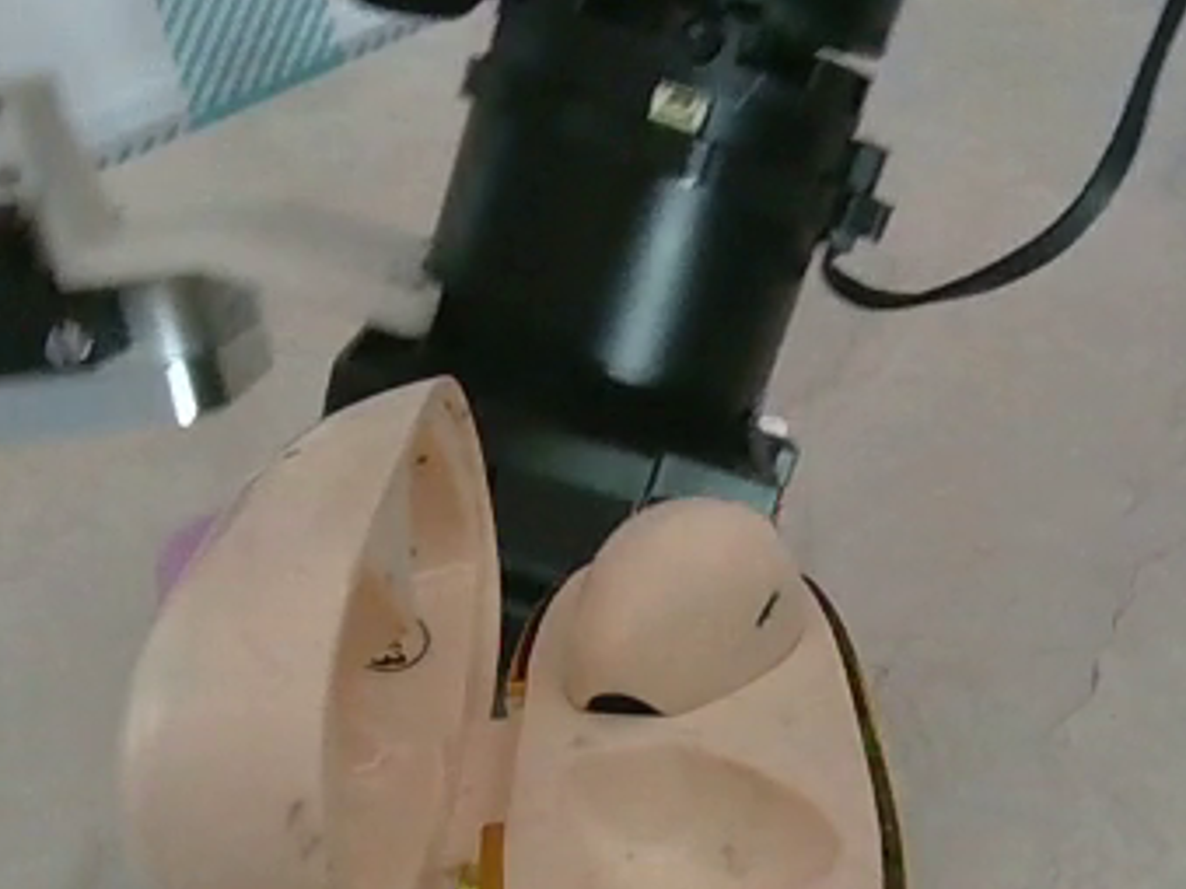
For the lid to end up horizontally centred in the image, which way sideways does it need to move? Answer in JSON. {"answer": "right"}
Considering the location of the seated cream bud at (694, 596), what displacement along the camera's left/right, up/down and forward/back would the lid at (313, 747) need to reach it? Give it in centimetres. Count right and up and forward as positive. Answer in JSON. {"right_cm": 2, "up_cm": 1, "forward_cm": 2}
In image coordinates, is the lid located right or left of the cream case at (669, 824)? Answer in JSON. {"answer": "left"}
Based on the photo, is the seated cream bud too wide to grip with fingers that open to 4 cm? Answer in JSON. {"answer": false}
Down or up in the picture: which way must the seated cream bud go to end up at the cream case at (669, 824)? Answer in JSON. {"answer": "down"}
